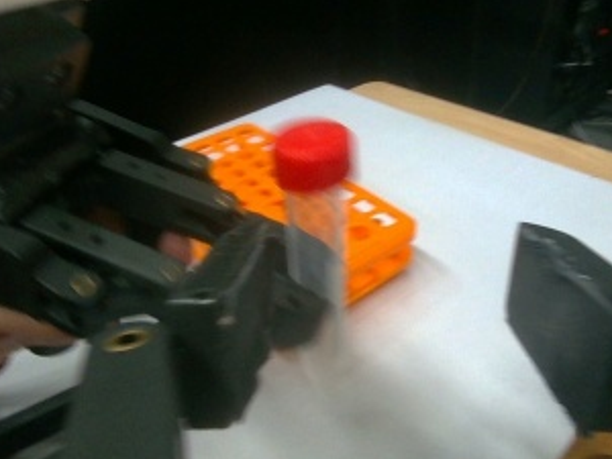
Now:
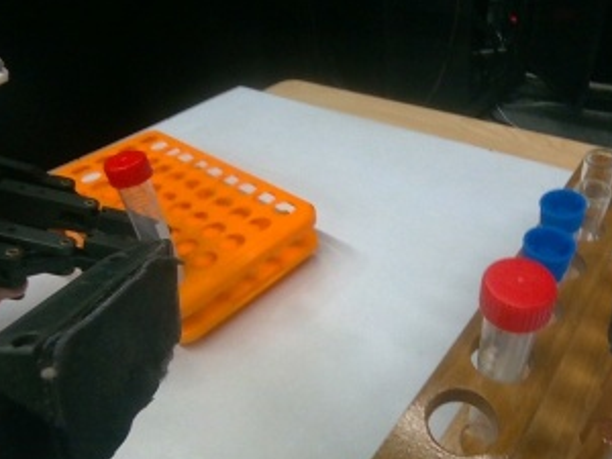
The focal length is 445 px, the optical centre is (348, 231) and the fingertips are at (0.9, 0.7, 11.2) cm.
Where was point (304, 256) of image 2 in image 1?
[398, 270]
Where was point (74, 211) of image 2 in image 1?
[200, 211]
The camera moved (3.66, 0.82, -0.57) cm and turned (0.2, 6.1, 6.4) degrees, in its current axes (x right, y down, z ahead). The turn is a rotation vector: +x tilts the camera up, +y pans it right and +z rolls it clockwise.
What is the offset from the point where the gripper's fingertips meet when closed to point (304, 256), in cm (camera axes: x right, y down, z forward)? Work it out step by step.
Same point in image 1: (398, 270)
Lens distortion: small
With the camera's turn undone = (398, 270) rotated by (-0.2, -6.1, -6.4) degrees = (355, 268)
Disparity in x = 355 − 304 = 51 px
Pixels from centre = 355 − 348 = 7 px
Depth = (focal length × move right − pixels from centre × move ahead) / disparity = (445 × 3.66 − 7 × (-0.57)) / 51 = (1628.7 − (-3.99)) / 51 = 1632.69 / 51 = 32.0 cm
Right of the camera = (x − centre x) × depth / focal length = (304 − 348) × 32.0 / 445 = -3.2 cm
Down from the camera = (y − centre y) × depth / focal length = (256 − 231) × 32.0 / 445 = 1.8 cm
From the fingertips = (right, down, depth) − fingertips = (-3.2, 1.8, 32.0) − (0.9, 0.7, 11.2) = (-4.1, 1.1, 20.8) cm
Is that point where the fingertips would close? no
